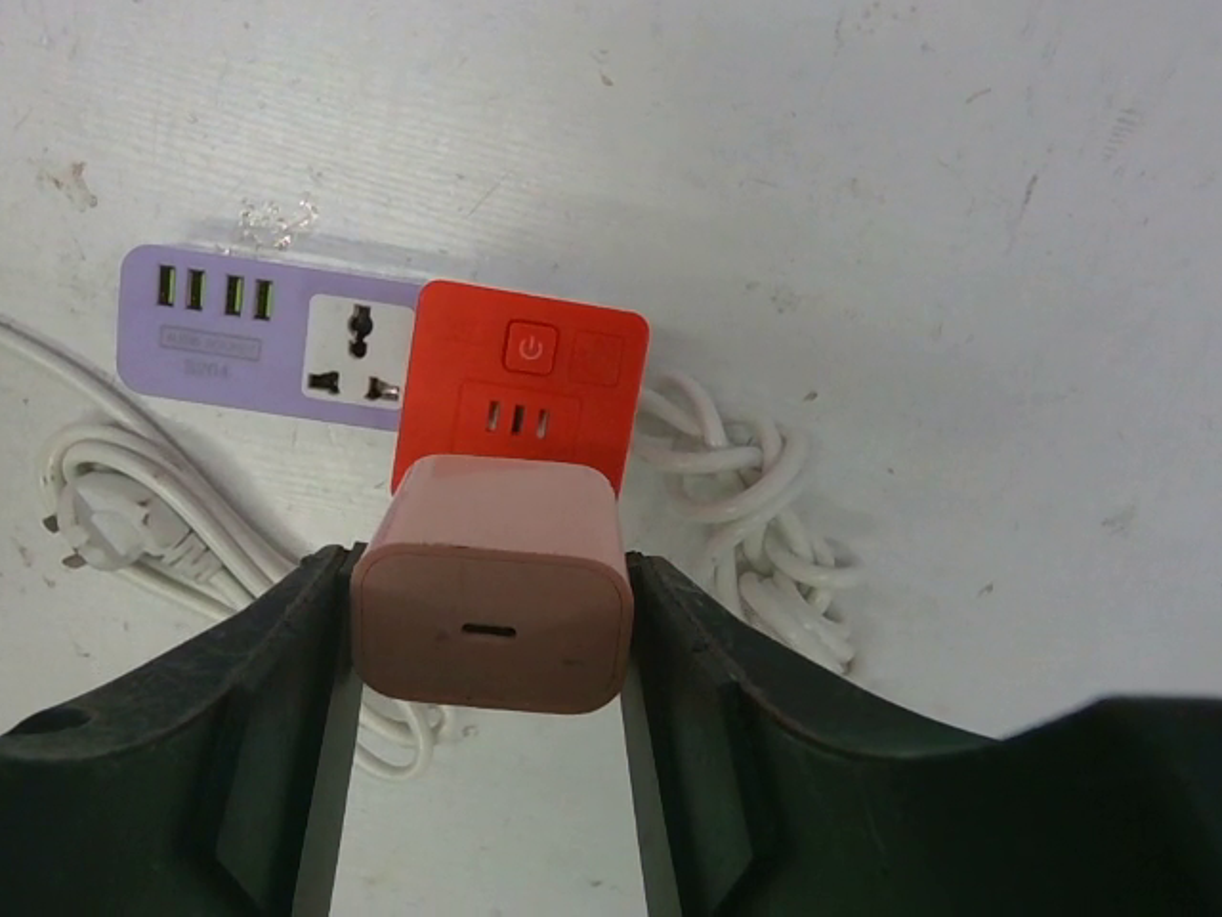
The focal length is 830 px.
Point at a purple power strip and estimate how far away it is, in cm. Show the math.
Pixel: (210, 339)
Edge pixels: (250, 410), (272, 263)
Apparent span = √((272 − 250)² + (410 − 263)²) = 149 px
True span ≈ 4.8 cm
Distance from the camera = focal length × true span ÷ apparent span = 830 × 4.8 ÷ 149 = 26.7 cm
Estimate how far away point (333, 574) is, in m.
0.124
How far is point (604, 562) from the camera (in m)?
0.119
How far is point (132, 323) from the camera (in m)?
0.266
